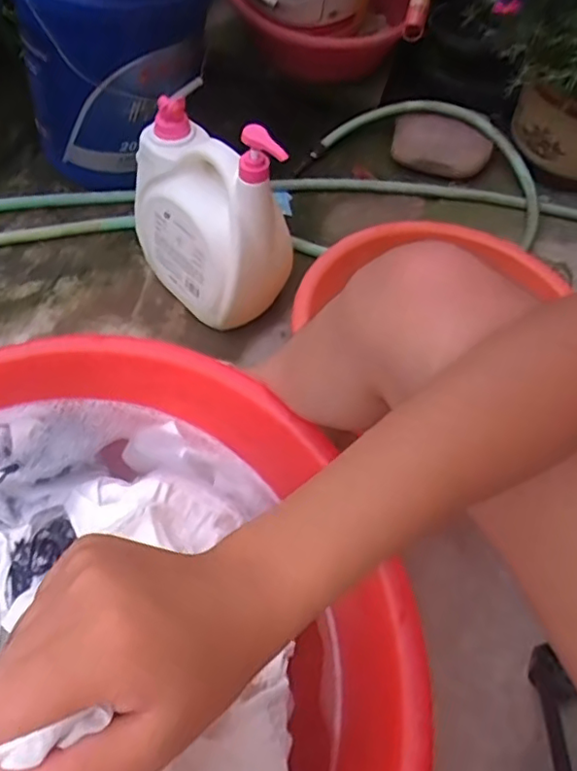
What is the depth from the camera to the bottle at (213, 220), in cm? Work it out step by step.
Edges: (197, 80), (213, 328)
Real size parallel to the image plane ≈ 33.8 cm
Apparent size = √((213 − 197)² + (328 − 80)²) = 249 px
Focal length ≈ 610 px
Distance from the camera = focal length × real size / apparent size = 610 × 33.8 / 249 = 82.8 cm
